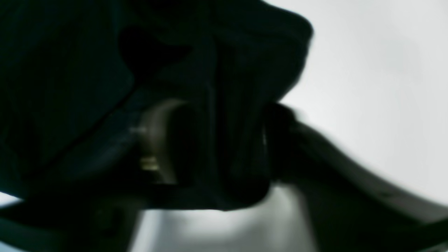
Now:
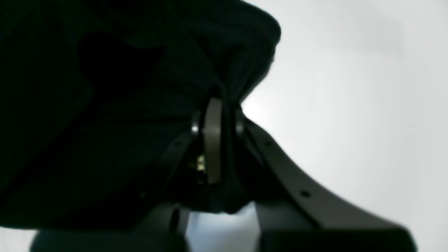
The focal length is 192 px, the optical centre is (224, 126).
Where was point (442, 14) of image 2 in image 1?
out of view
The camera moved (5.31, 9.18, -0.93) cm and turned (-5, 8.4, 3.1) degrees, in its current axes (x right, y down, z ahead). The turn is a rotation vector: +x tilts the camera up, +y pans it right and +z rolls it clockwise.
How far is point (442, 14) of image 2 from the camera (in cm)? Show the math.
Same point in image 1: out of view, so can't triangulate
Depth by eye ≈ 14.0 cm
